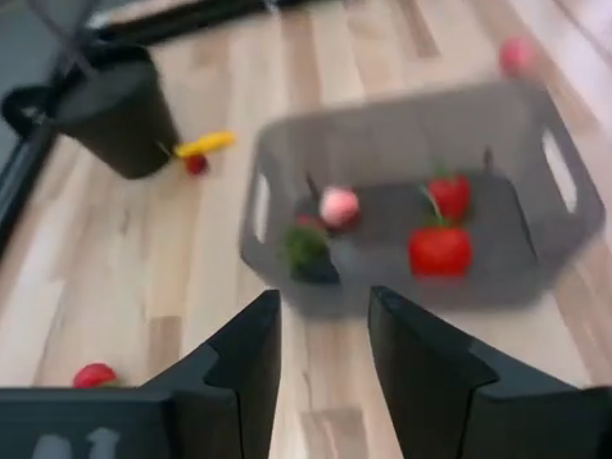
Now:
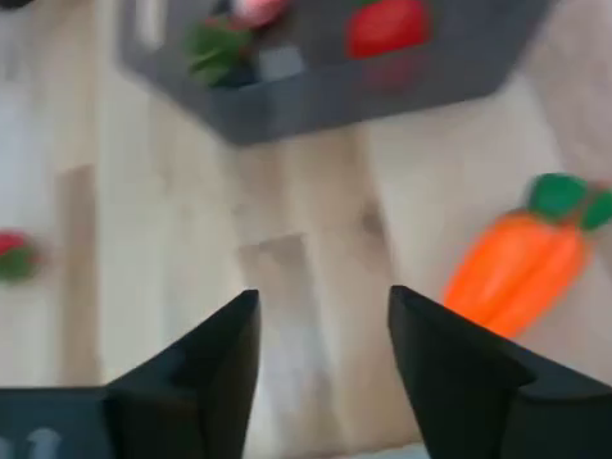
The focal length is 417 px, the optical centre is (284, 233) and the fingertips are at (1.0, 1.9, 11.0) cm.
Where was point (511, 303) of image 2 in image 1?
out of view
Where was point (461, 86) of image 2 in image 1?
[498, 299]
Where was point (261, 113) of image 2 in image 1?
[333, 301]
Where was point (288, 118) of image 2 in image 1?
[354, 306]
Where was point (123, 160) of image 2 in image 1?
[208, 316]
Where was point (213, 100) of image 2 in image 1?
[293, 286]
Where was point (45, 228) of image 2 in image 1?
[132, 367]
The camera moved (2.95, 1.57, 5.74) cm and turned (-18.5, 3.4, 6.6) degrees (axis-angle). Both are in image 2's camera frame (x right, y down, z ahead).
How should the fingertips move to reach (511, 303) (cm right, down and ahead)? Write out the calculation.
Same point in image 1: out of view, so can't triangulate
Depth by eye ≈ 16.8 cm
Right of the camera = (x − centre x) × depth / focal length = (511 − 284) × 16.8 / 417 = 9.1 cm
Down from the camera = (y − centre y) × depth / focal length = (303 − 233) × 16.8 / 417 = 2.8 cm
Offset = (right, down, depth) − fingertips = (9.1, 2.8, 16.8) − (1.0, 1.9, 11.0) = (8.1, 0.9, 5.8) cm
Between the fingers? no
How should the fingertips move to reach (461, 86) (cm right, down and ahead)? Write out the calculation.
Same point in image 1: (498, 299)
Lens distortion: small
Corrected for the turn = (498, 299) rotated by (18.5, -3.4, -6.6) degrees = (468, 140)
Parallax in y = 140 − 86 = 54 px
Pixels from centre = 140 − 233 = -93 px
Depth = (focal length × move down − pixels from centre × move ahead) / parallax = (417 × 1.57 − (-93) × 5.74) / 54 = (654.69 − (-533.82)) / 54 = 1188.51 / 54 = 22.0 cm
Right of the camera ≈ 9.4 cm
Down from the camera ≈ -7.9 cm
Offset = (right, down, depth) − fingertips = (9.4, -7.9, 22.0) − (1.0, 1.9, 11.0) = (8.4, -9.8, 11.0) cm
Between the fingers? no
